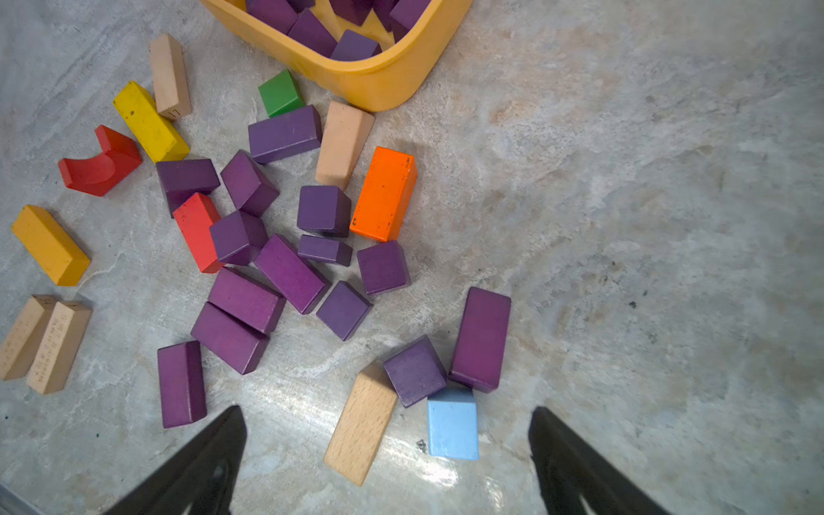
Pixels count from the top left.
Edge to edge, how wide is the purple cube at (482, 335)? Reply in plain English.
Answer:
That'd be about 32 mm.
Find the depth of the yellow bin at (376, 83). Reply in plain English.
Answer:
The camera is 200 mm from the yellow bin at (376, 83).
